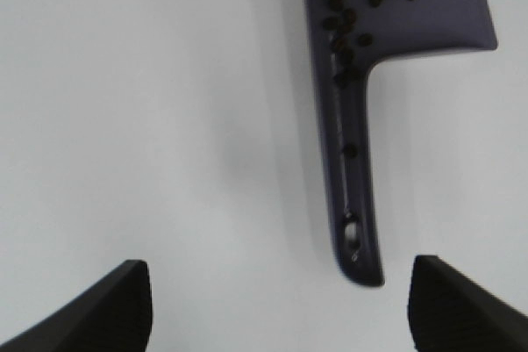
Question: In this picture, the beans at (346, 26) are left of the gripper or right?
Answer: Right.

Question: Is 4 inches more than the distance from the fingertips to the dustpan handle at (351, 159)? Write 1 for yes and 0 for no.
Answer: 0

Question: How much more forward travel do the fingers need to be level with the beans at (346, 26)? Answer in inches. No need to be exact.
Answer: 7 inches.

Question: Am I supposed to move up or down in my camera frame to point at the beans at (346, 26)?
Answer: Up.

